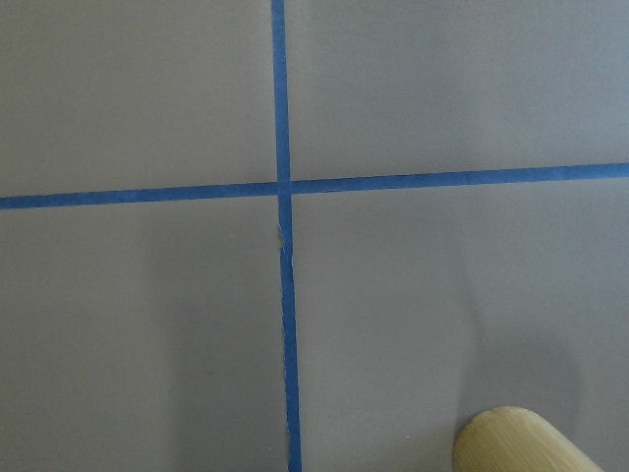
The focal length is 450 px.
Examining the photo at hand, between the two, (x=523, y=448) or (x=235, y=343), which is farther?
(x=235, y=343)

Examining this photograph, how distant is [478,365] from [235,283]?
191 millimetres

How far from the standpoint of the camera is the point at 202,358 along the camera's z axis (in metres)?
0.348

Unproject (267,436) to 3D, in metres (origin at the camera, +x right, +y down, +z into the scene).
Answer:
(-0.036, 0.153, 0.344)

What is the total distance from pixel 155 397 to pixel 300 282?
0.143m

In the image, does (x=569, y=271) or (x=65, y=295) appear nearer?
(x=569, y=271)

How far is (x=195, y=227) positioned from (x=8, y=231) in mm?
150

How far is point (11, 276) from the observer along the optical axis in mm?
357

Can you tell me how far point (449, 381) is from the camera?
0.337 metres

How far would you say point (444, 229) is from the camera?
339mm

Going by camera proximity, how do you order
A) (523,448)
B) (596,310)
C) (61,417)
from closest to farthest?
(523,448), (596,310), (61,417)

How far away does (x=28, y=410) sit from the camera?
35.5 centimetres

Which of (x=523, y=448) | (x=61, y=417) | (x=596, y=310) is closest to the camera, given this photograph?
(x=523, y=448)

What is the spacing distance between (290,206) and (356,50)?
0.128 meters

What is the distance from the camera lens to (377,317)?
0.341 m

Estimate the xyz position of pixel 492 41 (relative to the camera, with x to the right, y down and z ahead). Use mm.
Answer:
(132, -144, 338)

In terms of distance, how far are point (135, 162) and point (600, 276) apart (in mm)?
359

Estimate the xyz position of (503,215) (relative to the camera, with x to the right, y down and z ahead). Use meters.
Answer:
(0.139, -0.014, 0.336)

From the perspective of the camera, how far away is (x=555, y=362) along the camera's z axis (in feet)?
1.091

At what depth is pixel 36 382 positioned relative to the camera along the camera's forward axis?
355mm

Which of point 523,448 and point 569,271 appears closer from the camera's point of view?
point 523,448

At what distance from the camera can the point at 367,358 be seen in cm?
34.1

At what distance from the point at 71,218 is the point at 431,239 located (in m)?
0.279
